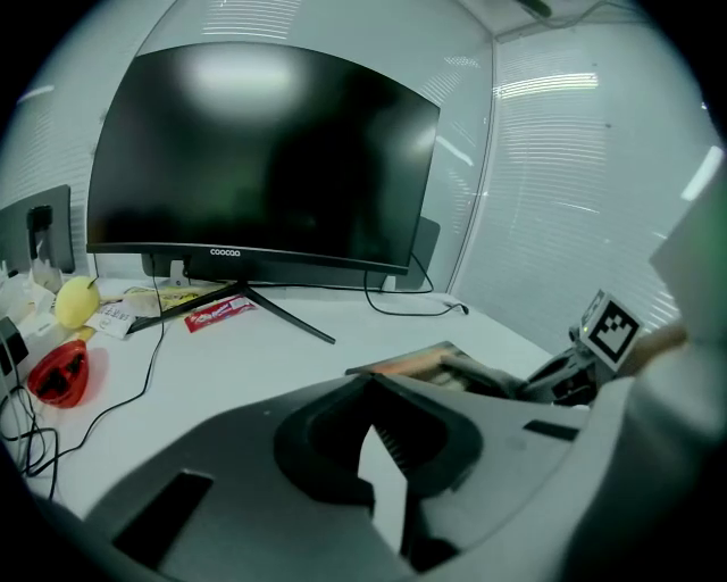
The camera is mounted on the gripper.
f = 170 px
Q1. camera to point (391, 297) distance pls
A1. 510 millimetres

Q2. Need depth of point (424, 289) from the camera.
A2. 644 millimetres

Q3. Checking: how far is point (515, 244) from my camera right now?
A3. 495 millimetres

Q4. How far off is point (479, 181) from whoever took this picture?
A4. 572 millimetres

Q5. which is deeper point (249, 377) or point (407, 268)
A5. Point (407, 268)

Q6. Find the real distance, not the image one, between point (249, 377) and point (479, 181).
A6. 929 millimetres

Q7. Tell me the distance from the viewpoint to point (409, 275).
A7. 552 millimetres

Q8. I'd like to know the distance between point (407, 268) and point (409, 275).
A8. 226 millimetres

